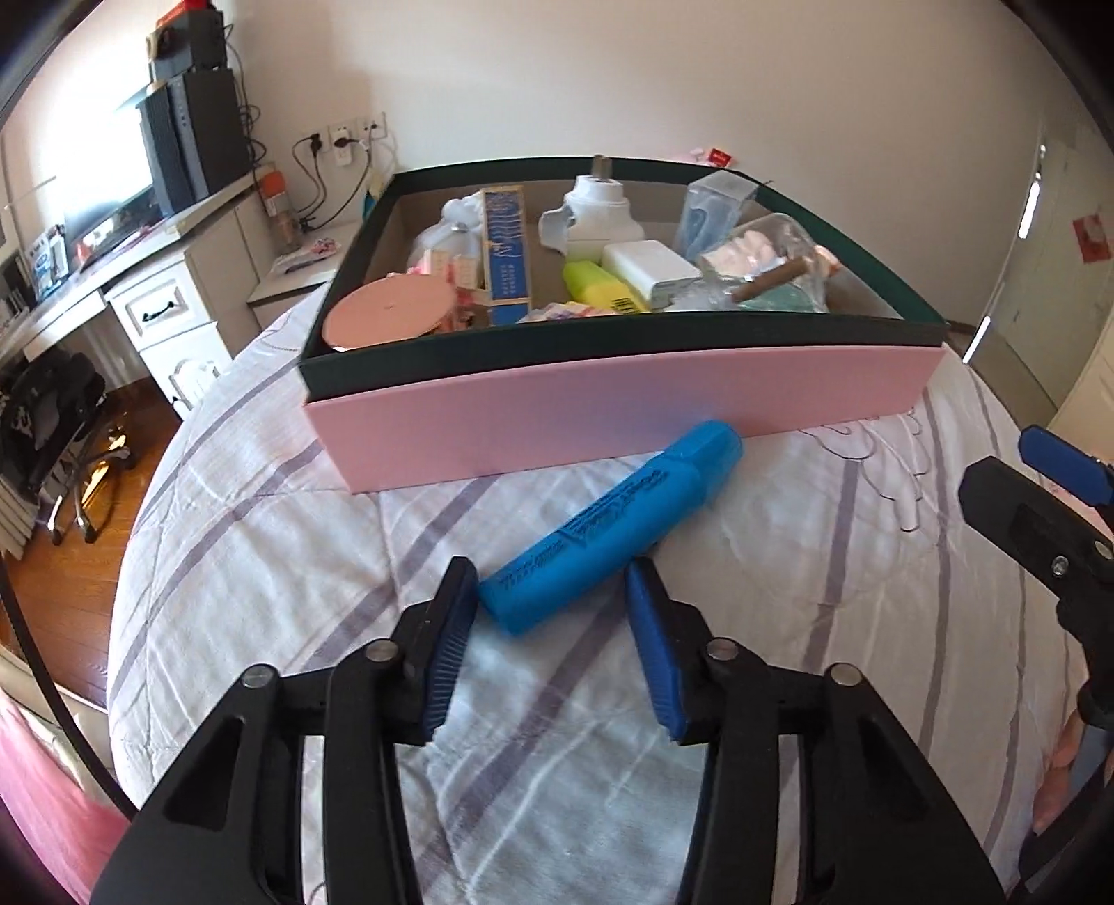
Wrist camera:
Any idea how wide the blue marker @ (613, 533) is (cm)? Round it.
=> The physical width of the blue marker @ (613, 533) comes out to 2 cm.
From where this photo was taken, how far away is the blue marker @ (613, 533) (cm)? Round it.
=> The blue marker @ (613, 533) is at a depth of 11 cm.
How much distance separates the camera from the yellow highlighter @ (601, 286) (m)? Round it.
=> The depth of the yellow highlighter @ (601, 286) is 0.20 m.
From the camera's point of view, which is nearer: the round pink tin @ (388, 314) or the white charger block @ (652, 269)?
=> In the depth comparison of the round pink tin @ (388, 314) and the white charger block @ (652, 269), the closer one is the round pink tin.
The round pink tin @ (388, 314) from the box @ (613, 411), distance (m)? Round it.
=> The round pink tin @ (388, 314) and the box @ (613, 411) sit about 0.08 m from each other.
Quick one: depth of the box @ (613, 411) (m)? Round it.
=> The box @ (613, 411) is at a depth of 0.14 m.
